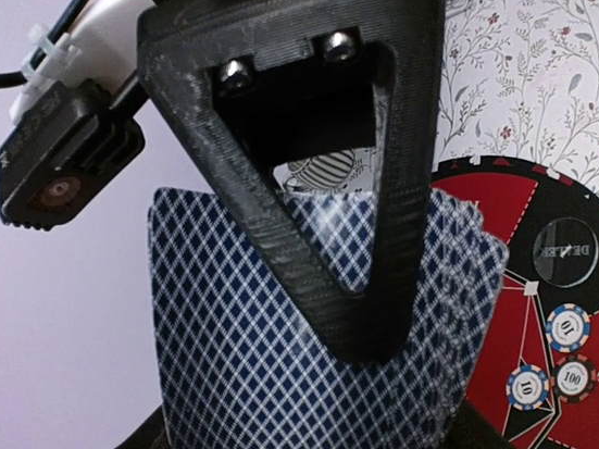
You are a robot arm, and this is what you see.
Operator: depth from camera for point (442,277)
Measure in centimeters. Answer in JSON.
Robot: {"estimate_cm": 6.8}
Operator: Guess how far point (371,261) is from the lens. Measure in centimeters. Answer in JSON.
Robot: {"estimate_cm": 6.9}
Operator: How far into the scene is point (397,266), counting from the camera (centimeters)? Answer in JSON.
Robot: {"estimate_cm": 6.8}
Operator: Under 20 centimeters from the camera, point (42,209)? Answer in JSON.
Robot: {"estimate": true}
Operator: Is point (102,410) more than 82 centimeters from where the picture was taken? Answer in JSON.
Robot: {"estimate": false}
